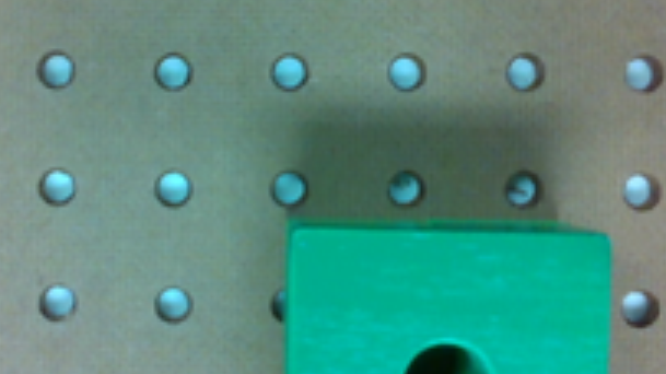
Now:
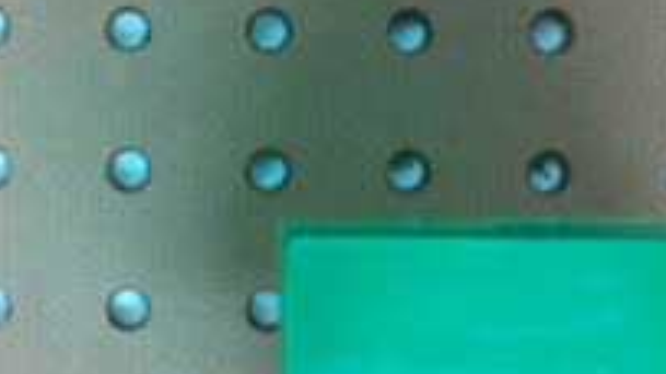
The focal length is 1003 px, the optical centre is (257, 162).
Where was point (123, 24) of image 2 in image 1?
[168, 67]
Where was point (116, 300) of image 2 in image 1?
[163, 297]
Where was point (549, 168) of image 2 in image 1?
[524, 186]
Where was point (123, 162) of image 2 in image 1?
[168, 182]
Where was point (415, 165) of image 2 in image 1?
[412, 184]
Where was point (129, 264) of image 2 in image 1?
[174, 267]
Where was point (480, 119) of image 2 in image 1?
[466, 145]
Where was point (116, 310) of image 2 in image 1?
[163, 305]
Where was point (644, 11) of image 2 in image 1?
[603, 55]
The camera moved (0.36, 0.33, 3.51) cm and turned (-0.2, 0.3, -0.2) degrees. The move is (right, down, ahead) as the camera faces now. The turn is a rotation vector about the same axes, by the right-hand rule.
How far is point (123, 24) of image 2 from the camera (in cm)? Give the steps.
Match in image 1: (168, 67)
Lens distortion: small
With the camera's turn undone = (168, 67) rotated by (0.2, -0.3, 0.2) degrees = (163, 63)
Shift in x = 163 - 123 = 40 px
Pixels from centre = 163 - 257 = -94 px
Depth = (focal length · move right - pixels from centre · move ahead) / shift = (1003 · 0.36 - (-94) · 3.51) / 40 = (361.08 - (-329.94)) / 40 = 691.02 / 40 = 17.3 cm
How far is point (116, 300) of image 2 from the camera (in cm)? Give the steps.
Match in image 1: (163, 297)
Lens distortion: small
With the camera's turn undone = (163, 297) rotated by (0.2, -0.3, 0.2) degrees = (157, 293)
Shift in x = 157 - 116 = 41 px
Pixels from centre = 157 - 257 = -100 px
Depth = (focal length · move right - pixels from centre · move ahead) / shift = (1003 · 0.36 - (-100) · 3.51) / 41 = (361.08 - (-351)) / 41 = 712.08 / 41 = 17.4 cm
